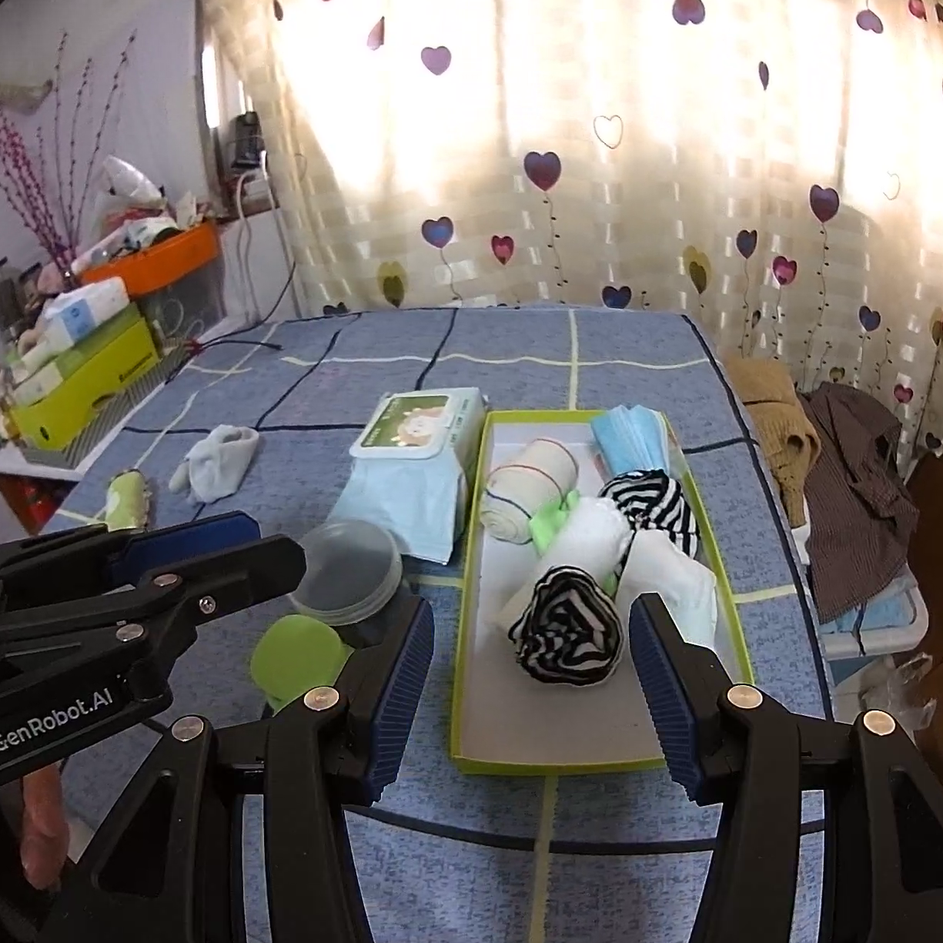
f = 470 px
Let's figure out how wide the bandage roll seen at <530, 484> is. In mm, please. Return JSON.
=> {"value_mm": 44}
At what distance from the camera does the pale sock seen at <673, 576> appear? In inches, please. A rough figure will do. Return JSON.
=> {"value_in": 10}
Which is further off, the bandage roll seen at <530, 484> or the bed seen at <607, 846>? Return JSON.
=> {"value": "bandage roll"}
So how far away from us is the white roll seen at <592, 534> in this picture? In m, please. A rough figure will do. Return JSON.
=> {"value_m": 0.28}
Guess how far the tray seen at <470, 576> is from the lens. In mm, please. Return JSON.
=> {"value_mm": 282}
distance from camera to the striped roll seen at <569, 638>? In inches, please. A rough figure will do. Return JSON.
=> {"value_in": 9}
